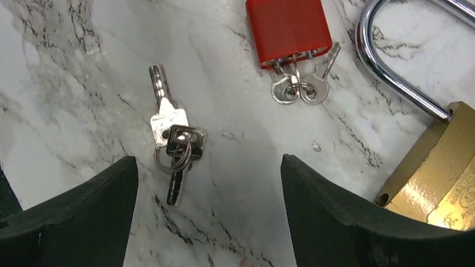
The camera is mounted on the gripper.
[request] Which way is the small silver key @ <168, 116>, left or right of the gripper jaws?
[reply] left
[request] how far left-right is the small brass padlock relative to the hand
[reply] 10.1cm to the right
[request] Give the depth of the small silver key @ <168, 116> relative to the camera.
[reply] about 16.8cm
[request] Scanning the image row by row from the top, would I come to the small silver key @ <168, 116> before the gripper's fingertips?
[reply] yes
